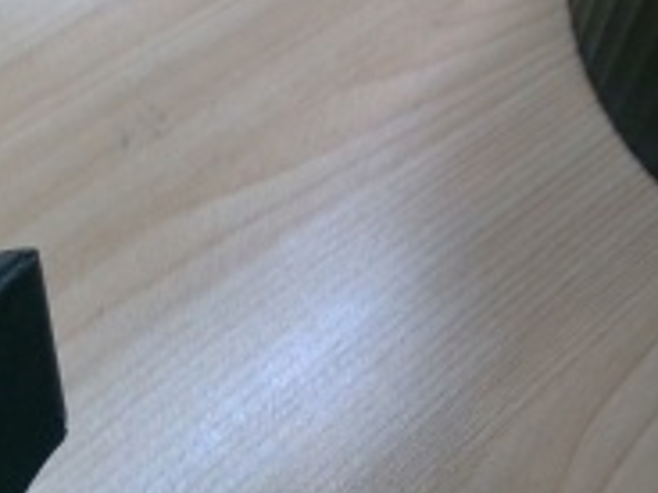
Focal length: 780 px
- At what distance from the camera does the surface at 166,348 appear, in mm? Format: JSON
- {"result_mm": 186}
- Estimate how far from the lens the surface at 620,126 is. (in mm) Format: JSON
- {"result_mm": 206}
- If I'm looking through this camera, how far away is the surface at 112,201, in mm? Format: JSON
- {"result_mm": 202}
